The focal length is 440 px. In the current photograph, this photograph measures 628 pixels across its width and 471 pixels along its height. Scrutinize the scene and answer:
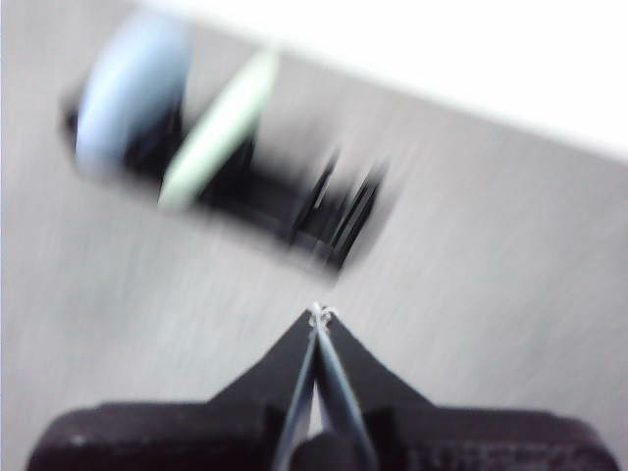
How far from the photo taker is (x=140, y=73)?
1.644 feet

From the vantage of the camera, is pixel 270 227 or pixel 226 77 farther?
pixel 226 77

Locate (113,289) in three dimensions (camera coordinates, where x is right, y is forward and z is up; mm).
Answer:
(-236, 502, -63)

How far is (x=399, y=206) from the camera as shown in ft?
1.994

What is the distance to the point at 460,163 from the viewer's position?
662 mm

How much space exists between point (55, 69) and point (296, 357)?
80.7 cm

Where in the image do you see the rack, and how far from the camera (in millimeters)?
[295,210], 568 millimeters

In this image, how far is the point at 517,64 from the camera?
682 millimetres

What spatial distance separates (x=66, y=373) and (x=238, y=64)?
54.3cm

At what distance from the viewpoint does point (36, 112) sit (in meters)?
0.661

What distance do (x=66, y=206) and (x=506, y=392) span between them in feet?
1.847

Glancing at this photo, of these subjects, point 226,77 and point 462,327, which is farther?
point 226,77

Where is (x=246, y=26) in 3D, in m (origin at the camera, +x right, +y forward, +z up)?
(-0.137, 0.811, 0.378)

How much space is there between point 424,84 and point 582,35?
0.239 m

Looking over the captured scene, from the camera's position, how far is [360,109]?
2.353ft

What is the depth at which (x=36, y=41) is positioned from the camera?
75.1 cm

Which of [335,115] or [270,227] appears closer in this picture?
[270,227]

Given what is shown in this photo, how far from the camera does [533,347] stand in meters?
0.494
